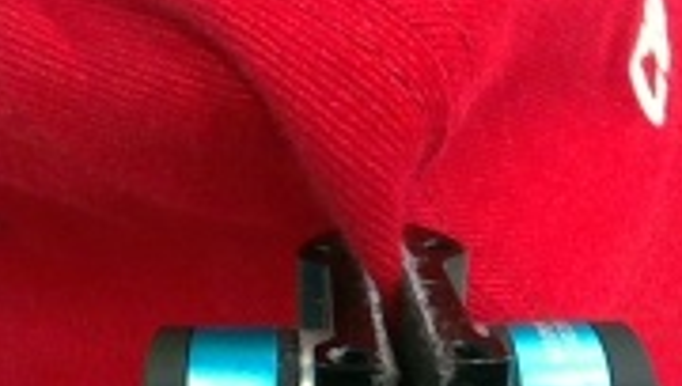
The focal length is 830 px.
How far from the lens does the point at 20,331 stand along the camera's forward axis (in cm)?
13.7

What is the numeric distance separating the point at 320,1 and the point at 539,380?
49 millimetres

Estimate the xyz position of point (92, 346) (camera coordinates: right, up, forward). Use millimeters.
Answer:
(-42, -26, 134)

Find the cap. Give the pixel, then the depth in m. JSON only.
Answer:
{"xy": [244, 54], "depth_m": 0.096}

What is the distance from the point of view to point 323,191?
0.100 meters

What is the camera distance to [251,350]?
0.086 m

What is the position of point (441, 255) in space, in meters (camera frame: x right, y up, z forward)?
(0.012, -0.008, 0.101)

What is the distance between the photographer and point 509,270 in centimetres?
13.7

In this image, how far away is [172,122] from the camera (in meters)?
0.100

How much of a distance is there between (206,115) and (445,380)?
0.043 metres

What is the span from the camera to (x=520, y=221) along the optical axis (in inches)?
5.59

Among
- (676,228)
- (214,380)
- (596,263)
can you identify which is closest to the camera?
(214,380)

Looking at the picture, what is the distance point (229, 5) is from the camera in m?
0.096

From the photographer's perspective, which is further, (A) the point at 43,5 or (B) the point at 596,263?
(B) the point at 596,263

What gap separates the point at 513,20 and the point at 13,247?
0.084m

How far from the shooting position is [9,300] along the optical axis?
0.136 metres

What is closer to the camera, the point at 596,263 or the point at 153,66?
the point at 153,66

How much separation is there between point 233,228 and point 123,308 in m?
0.027
